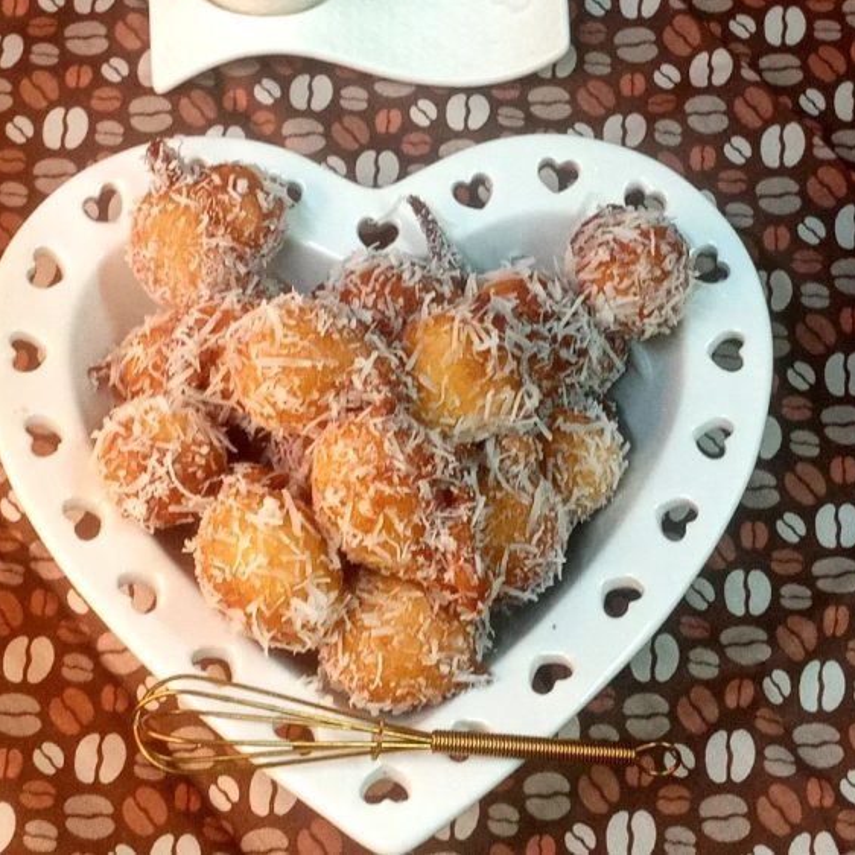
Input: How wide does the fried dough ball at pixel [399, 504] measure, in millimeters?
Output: Maybe 37 millimeters.
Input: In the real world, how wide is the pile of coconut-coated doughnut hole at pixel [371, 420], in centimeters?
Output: roughly 13.7 centimeters
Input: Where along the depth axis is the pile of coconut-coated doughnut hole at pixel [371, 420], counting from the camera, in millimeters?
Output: 453 millimeters or so.
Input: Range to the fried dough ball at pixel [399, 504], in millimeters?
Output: I'd say 448 millimeters.
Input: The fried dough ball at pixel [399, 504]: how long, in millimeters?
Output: 57 millimeters end to end.
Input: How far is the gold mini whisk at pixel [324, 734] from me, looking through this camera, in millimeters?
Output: Estimated at 465 millimeters.
